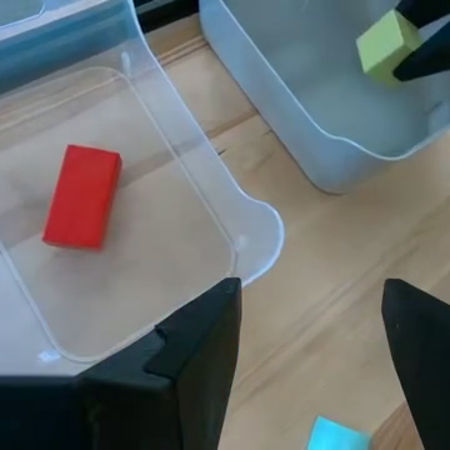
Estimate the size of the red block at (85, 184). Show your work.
Physical span ≈ 6.1 cm
Edges: (71, 247), (94, 149)
Span in the image = √((94 − 71)² + (247 − 149)²) = 101 px
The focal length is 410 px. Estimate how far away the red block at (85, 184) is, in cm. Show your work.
Distance = focal length × physical span / span in the image = 410 × 6.1 / 101 = 24.8 cm
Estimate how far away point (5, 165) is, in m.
0.251
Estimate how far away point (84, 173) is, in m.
0.243
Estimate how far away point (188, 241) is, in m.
0.266
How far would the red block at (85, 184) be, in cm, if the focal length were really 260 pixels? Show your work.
Distance = focal length × physical span / span in the image = 260 × 6.1 / 101 = 15.7 cm
